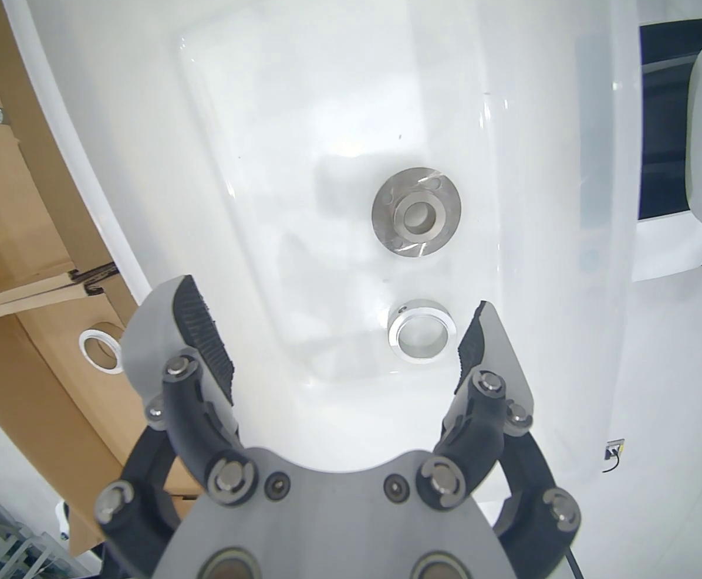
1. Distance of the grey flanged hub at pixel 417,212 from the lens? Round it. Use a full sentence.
The grey flanged hub at pixel 417,212 is at a depth of 7 inches.
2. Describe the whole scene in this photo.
A two-fingered gripper in grey and black reaches over a pale, translucent plastic bin holding a flanged metal part and a separate ring. Brown cardboard boxes sit to the left of the bin, with a roll of tape or similar white ring on one of them. To the right are a pale surface and a dark object with white edges.
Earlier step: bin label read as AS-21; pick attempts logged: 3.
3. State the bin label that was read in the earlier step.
The bin label was read as AS-21.
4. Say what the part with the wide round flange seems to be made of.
It seems to be made of shiny grey metal.
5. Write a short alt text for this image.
A robot gripper hovers over a clear plastic bin containing a round flanged part and a ring.
